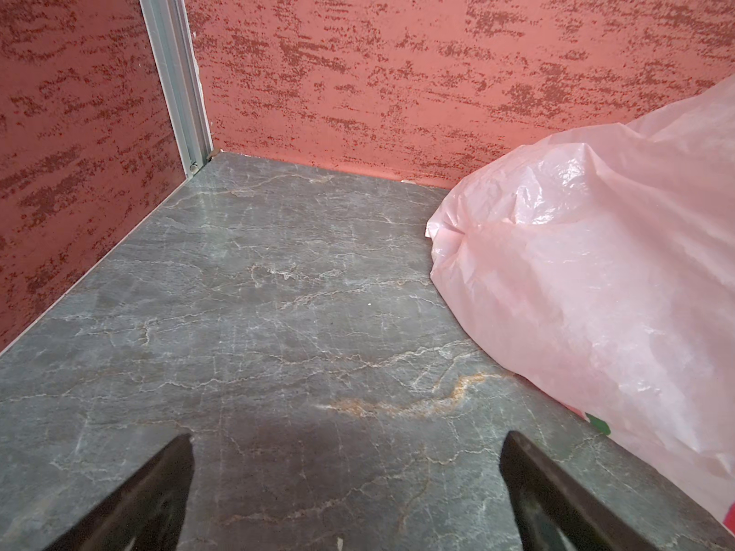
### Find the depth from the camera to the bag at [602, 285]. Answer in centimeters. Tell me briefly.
18.8 cm, roughly.

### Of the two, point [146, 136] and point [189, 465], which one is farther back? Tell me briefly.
The more distant is point [146, 136].

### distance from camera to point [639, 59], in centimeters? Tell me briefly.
Roughly 33.9 cm.

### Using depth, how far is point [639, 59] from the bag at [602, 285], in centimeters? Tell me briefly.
Roughly 30.0 cm.

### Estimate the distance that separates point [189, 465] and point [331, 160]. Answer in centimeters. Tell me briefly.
Close to 40.5 cm.

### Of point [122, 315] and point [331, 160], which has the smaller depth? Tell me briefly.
Pretty sure it's point [122, 315].

